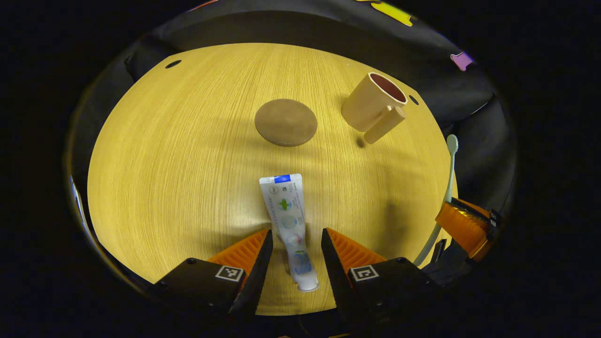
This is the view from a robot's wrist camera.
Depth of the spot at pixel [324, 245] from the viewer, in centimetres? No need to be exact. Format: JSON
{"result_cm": 13}

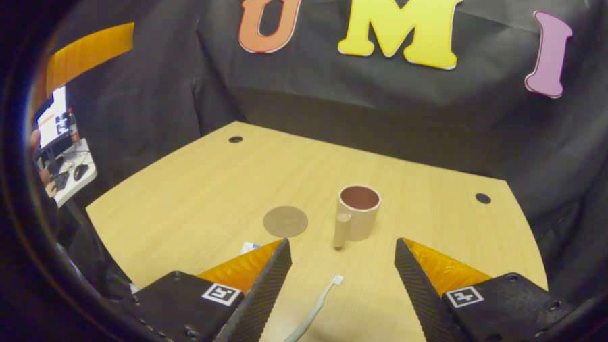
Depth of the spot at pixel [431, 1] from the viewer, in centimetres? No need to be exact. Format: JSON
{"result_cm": 32}

